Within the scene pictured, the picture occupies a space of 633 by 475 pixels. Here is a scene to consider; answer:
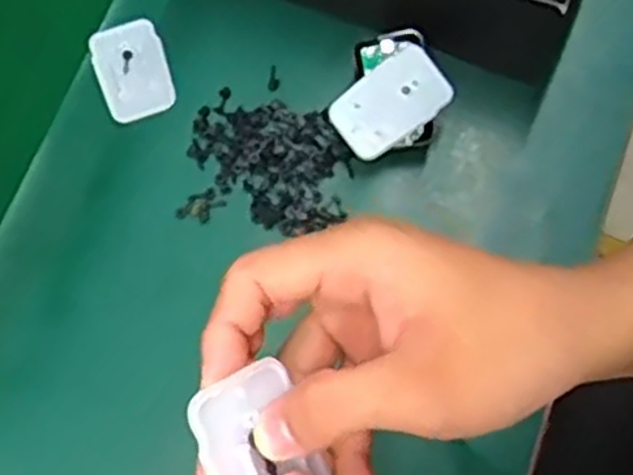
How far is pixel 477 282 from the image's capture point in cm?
29.3

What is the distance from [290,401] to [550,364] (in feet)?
0.28

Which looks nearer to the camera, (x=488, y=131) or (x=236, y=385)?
(x=236, y=385)

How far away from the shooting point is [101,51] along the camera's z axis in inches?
22.69

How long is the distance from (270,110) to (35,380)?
8.51 inches

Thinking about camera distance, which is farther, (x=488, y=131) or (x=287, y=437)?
(x=488, y=131)

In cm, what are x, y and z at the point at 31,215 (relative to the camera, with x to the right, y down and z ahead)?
(-17.5, -1.3, 54.7)

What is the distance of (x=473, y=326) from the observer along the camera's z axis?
0.937 feet

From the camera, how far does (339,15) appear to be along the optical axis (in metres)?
0.58

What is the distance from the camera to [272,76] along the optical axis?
0.57 metres

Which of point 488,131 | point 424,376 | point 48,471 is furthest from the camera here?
point 488,131

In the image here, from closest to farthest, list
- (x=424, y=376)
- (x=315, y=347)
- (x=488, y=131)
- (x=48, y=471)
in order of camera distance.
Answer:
1. (x=424, y=376)
2. (x=315, y=347)
3. (x=48, y=471)
4. (x=488, y=131)

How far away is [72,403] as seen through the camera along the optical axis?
1.703ft

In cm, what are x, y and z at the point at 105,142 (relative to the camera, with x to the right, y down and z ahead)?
(-13.2, -5.9, 55.7)

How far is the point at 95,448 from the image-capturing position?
510mm

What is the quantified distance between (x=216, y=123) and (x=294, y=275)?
0.28 meters

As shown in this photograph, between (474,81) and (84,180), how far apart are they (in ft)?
0.82

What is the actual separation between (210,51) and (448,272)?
334mm

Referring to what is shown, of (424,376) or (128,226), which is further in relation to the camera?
(128,226)

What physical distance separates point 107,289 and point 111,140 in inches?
3.72

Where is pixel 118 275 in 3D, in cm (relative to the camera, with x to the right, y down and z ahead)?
(-12.0, 2.3, 53.9)

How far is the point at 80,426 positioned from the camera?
1.688 ft

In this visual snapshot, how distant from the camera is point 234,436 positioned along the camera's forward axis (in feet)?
0.95
